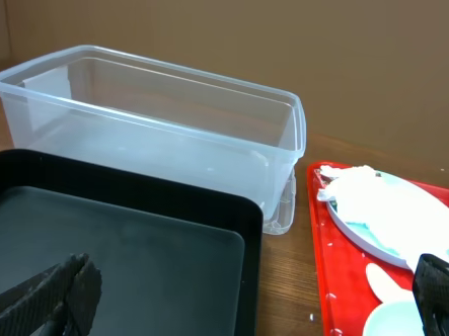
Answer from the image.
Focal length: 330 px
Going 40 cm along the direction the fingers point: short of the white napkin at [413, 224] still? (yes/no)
no
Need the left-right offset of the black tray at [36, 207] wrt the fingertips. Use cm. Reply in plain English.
21.5 cm left, approximately.
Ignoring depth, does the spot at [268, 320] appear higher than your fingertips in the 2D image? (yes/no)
No.
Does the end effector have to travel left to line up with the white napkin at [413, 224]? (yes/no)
no
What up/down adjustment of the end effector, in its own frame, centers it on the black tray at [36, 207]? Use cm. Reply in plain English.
Move the gripper 11.5 cm down.
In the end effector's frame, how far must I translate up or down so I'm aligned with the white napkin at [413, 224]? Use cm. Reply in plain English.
It's 19.4 cm down in the gripper's frame.
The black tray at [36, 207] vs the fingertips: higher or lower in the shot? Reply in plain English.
The black tray at [36, 207] is higher in the shot.
